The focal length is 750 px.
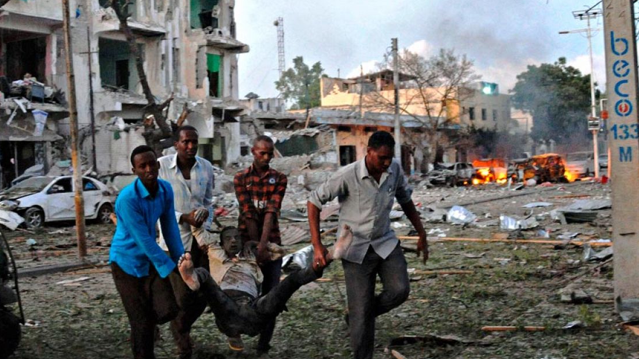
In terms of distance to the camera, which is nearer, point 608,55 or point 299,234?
point 608,55

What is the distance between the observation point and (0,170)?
2678 cm

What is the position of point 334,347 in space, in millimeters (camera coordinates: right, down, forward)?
(123, 1430, 6428)

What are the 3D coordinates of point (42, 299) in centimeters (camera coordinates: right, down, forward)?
(-363, 158, 964)

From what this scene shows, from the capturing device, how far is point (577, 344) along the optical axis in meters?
6.06

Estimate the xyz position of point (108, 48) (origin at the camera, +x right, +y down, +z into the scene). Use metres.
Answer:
(-9.57, -5.96, 33.38)

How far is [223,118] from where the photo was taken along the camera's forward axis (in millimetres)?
37659

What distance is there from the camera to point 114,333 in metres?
7.11

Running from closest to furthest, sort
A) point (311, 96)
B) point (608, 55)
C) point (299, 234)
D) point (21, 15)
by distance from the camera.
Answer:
point (608, 55), point (299, 234), point (21, 15), point (311, 96)

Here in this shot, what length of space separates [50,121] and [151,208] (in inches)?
1017

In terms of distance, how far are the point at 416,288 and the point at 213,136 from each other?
95.3 ft

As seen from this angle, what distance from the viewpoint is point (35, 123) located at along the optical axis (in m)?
27.2

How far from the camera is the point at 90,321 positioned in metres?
7.81

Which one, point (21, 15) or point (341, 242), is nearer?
point (341, 242)

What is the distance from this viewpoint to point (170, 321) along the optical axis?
5075 millimetres

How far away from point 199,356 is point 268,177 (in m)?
1.60

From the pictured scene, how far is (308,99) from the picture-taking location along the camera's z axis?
214ft

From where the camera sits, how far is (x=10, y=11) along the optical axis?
26163 millimetres

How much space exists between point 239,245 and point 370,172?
4.65 feet

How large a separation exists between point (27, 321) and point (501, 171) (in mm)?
39330

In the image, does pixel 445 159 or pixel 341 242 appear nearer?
pixel 341 242

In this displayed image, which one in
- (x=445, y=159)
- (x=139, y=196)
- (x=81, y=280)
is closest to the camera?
(x=139, y=196)

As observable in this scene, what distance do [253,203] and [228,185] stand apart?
25553 millimetres
